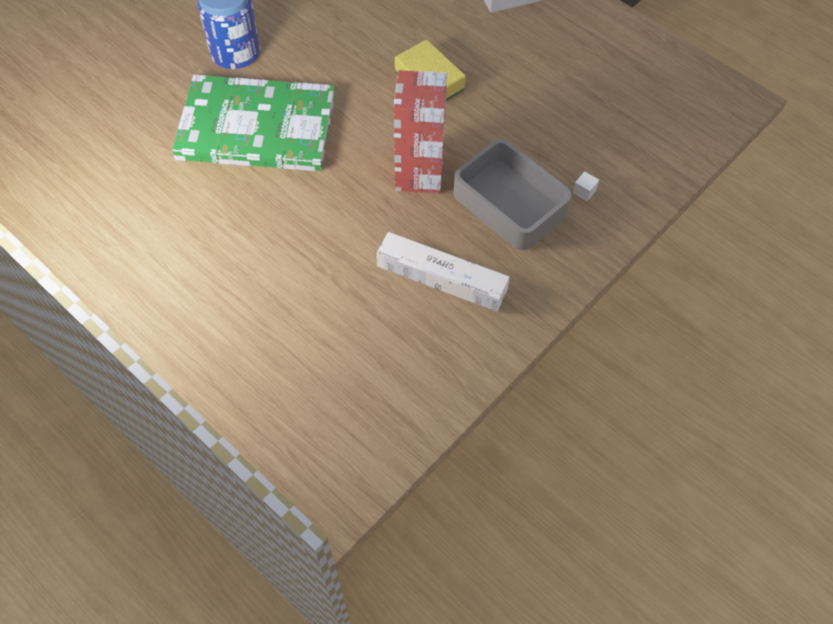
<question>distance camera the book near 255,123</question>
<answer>1.54 meters</answer>
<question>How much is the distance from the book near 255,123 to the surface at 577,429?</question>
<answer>0.93 meters</answer>
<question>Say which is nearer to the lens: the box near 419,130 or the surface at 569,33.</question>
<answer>the box near 419,130</answer>
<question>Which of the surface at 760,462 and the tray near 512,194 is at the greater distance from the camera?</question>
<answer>the surface at 760,462</answer>
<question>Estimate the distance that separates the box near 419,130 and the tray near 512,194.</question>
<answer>0.21 meters</answer>
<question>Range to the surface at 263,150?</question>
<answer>1.51 meters</answer>
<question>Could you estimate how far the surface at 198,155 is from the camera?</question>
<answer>1.52 meters</answer>
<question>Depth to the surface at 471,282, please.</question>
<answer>1.38 meters</answer>
